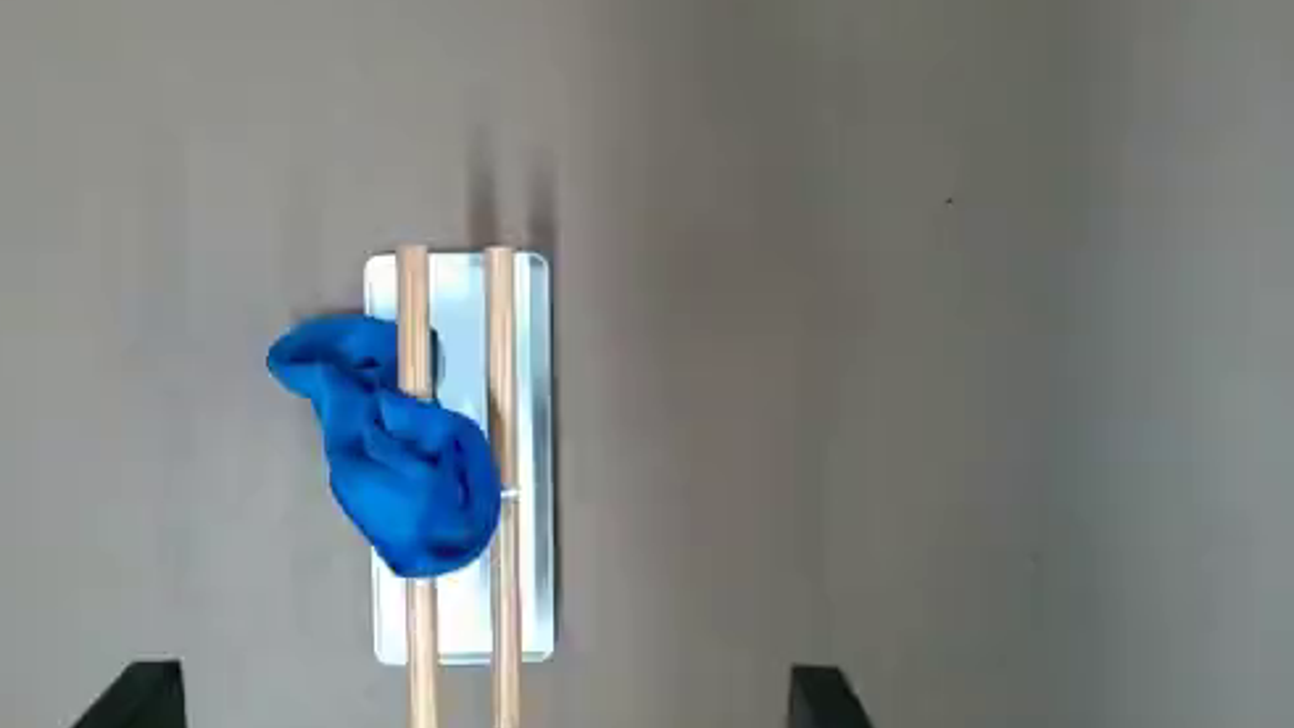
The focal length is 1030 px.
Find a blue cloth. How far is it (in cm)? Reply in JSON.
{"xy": [417, 481], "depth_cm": 44.9}
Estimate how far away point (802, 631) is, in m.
0.615
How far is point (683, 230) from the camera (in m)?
0.599
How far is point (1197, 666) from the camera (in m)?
0.626
